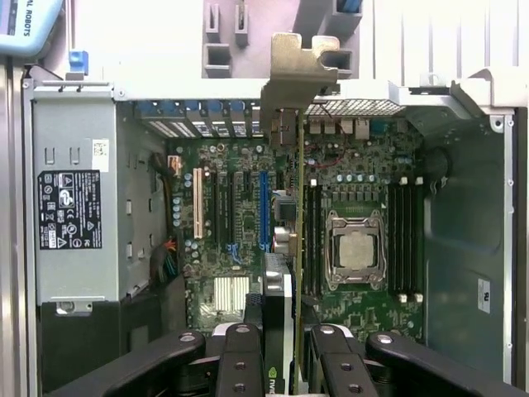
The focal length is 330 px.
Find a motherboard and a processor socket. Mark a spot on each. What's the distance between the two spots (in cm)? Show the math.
Motherboard: at (235, 186), depth ≈ 41.1 cm
Processor socket: at (355, 244), depth ≈ 41.0 cm
Offset in the image plane ≈ 16.8 cm
Depth offset = 41.1 - 41.0 = 0.1 cm
Total distance = √(offset in the image plane² + depth offset²) = √(16.8² + 0.1²) = 16.8 cm
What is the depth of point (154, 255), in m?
0.346
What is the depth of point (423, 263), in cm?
41.9
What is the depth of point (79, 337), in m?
0.264
